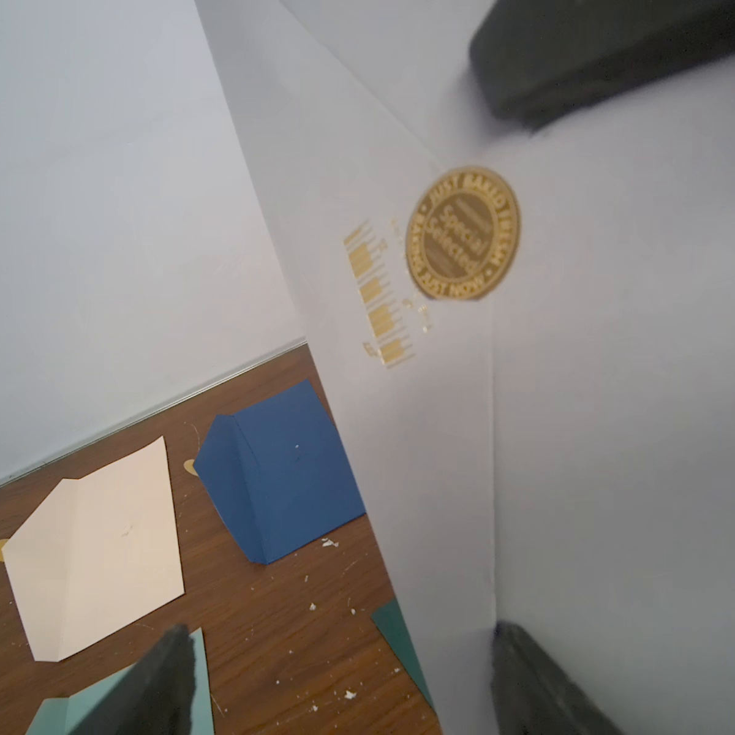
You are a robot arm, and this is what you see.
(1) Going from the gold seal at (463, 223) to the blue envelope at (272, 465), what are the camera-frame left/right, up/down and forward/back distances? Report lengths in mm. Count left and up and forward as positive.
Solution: (97, -99, 357)
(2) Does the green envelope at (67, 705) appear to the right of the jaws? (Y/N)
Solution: N
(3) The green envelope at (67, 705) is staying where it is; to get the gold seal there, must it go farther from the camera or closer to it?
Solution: farther
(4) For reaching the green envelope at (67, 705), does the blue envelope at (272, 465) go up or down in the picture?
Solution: down
